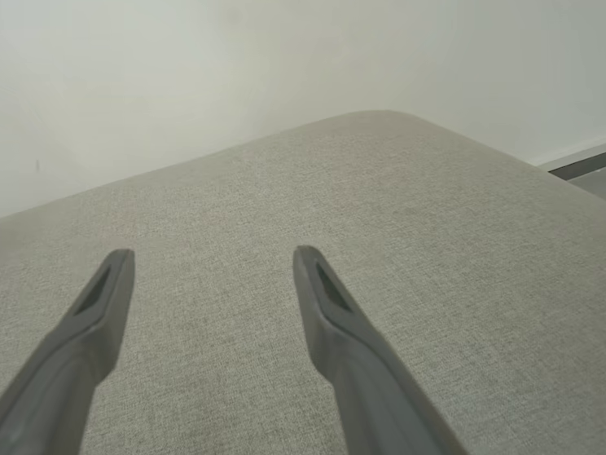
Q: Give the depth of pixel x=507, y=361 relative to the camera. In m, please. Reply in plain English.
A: The distance between the lens and pixel x=507, y=361 is 0.205m.
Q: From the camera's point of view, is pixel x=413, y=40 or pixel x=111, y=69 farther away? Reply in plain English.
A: Ranking pixel x=111, y=69 and pixel x=413, y=40 by depth, the farther comes out as pixel x=413, y=40.
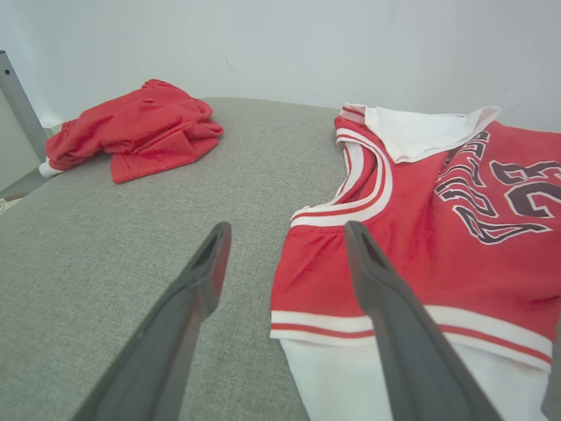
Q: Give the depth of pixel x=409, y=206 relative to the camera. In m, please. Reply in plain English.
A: The distance between the lens and pixel x=409, y=206 is 0.224m.
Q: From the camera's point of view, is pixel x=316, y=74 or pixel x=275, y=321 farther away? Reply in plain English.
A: Ranking pixel x=275, y=321 and pixel x=316, y=74 by depth, the farther comes out as pixel x=316, y=74.
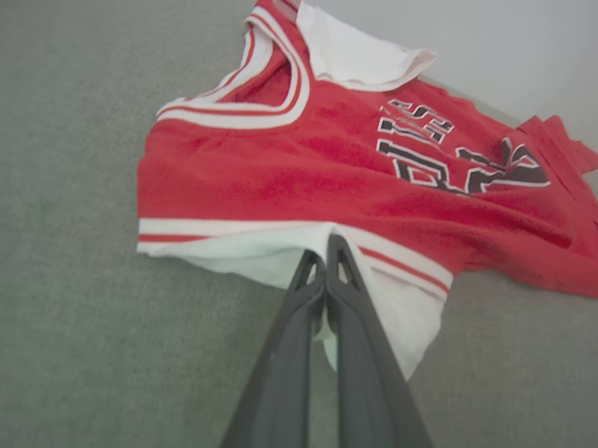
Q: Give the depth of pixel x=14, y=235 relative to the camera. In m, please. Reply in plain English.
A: The distance between the lens and pixel x=14, y=235 is 0.132m.
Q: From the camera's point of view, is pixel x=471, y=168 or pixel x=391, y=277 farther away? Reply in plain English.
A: Ranking pixel x=391, y=277 and pixel x=471, y=168 by depth, the farther comes out as pixel x=471, y=168.
